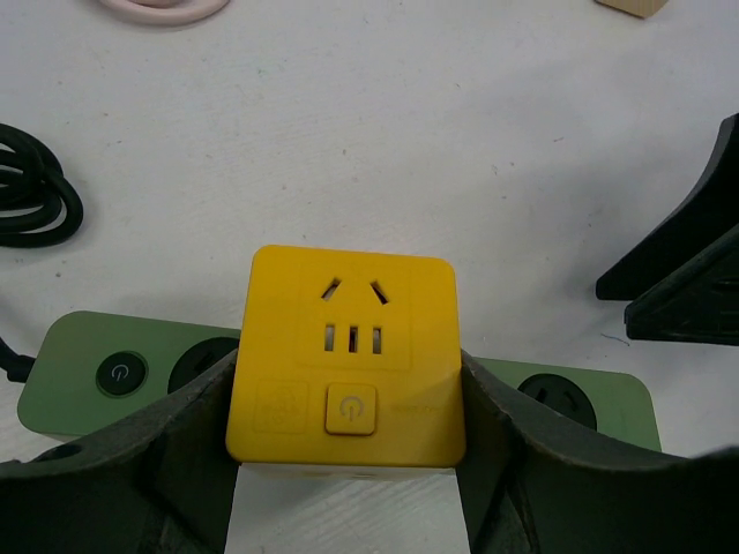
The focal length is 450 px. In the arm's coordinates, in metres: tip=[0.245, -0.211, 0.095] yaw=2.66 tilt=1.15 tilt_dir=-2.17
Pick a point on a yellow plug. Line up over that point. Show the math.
Yellow plug: pixel (348, 381)
Spot straight below the gripper: (352, 355)
Offset right in the picture: about -0.008 m
Offset up in the picture: about -0.011 m
Picture right, in the arm's axes = (cos(yaw), sin(yaw)) = (cos(2.66), sin(2.66)) = (-0.886, 0.463)
Picture up, in the arm's axes = (-sin(yaw), cos(yaw)) = (-0.463, -0.886)
Move = offset right * picture right + offset up * picture up = -0.008 * (-0.886, 0.463) + (-0.011) * (-0.463, -0.886) = (0.012, 0.006) m
Goal = tip + move = (0.245, -0.211) + (0.012, 0.006) = (0.257, -0.205) m
Length of the move = sqrt(0.012^2 + 0.006^2) = 0.013 m
Already lined up (within 0.02 m)? 0.013 < 0.02, so yes
